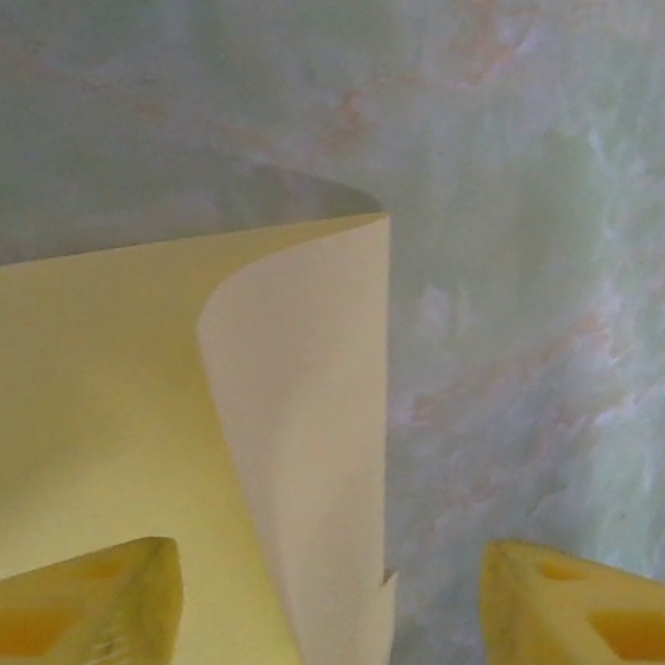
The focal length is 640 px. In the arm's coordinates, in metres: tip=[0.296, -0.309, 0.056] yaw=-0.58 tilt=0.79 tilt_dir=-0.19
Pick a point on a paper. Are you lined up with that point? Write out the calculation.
Paper: pixel (78, 412)
Where the gripper would land, going straight down: (194, 451)
Error right in the picture ≈ -0.021 m
Error up in the picture ≈ 0.012 m
Picture right, in the arm's axes = (cos(yaw), sin(yaw)) = (cos(-0.58), sin(-0.58)) = (0.836, -0.548)
Picture up, in the arm's axes = (-sin(yaw), cos(yaw)) = (0.548, 0.836)
Move = error right × picture right + error up × picture up = -0.021 × (0.836, -0.548) + 0.012 × (0.548, 0.836) = (-0.011, 0.022) m
Goal = tip + move = (0.296, -0.309) + (-0.011, 0.022) = (0.285, -0.287) m
Length of the move = √((-0.011)² + 0.022²) = 0.025 m
Lined up (within 0.02 m)? 0.025 ≥ 0.02, so no
